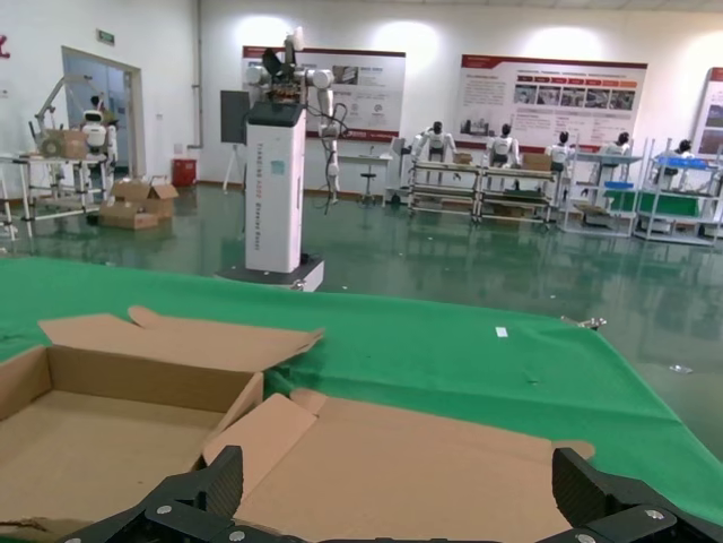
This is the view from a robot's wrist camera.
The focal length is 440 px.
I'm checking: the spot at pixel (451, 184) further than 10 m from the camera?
no

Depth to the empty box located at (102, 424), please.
0.44 m

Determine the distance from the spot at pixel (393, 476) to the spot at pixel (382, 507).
0.04 m

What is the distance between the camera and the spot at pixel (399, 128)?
6.36 m

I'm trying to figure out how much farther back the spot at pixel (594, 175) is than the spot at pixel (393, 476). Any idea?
5.35 m

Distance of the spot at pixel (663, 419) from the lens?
0.51 m

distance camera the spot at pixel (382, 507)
0.35 m

